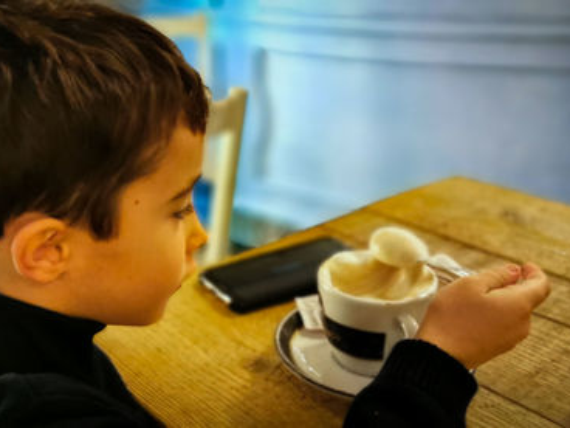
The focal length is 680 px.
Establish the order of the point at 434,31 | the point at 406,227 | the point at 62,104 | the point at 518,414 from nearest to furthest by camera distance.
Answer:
the point at 62,104
the point at 518,414
the point at 406,227
the point at 434,31

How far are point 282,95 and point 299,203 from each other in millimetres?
421

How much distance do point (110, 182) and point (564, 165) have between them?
187 cm

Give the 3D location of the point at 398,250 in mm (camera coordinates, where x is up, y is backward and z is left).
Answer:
(-37, -702, -114)

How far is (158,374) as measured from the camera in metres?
0.65

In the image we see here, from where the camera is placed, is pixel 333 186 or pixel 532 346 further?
pixel 333 186

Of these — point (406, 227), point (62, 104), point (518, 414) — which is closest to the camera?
point (62, 104)

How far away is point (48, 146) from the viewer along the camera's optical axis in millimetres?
491

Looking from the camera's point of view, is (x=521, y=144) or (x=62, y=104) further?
(x=521, y=144)

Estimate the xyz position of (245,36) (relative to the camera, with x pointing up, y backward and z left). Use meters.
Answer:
(0.67, -2.57, 0.15)

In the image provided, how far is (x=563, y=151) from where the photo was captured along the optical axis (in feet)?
6.92

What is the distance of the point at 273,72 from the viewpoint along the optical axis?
2.57 meters

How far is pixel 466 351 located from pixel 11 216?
39 centimetres

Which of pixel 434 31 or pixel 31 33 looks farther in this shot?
pixel 434 31

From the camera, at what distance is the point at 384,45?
228cm

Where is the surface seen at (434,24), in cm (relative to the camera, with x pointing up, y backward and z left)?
(58, -215, -46)

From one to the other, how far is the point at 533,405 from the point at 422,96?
1761 mm

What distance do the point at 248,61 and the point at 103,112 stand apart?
2154 mm

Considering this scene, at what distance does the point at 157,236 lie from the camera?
0.57 m

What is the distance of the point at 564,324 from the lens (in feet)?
2.50

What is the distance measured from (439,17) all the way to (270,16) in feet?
2.03

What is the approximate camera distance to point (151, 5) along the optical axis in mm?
2707

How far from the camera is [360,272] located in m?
0.72
